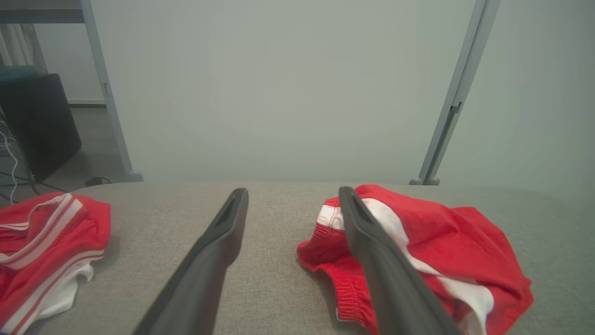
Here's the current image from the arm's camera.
Prompt: In this picture, how far from the camera is the point at (134, 95)?
Response: Somewhere near 60.5 cm.

Prompt: i need the depth for the point at (542, 287)
Response: That's 24.4 cm.

Prompt: Measure how much further back the point at (201, 144) is relative to the point at (308, 197).
Response: Estimated 28.9 cm.

Prompt: Which is more close to camera, the garment near (446, 246) or the point at (220, 23)?
Response: The garment near (446, 246), it seems.

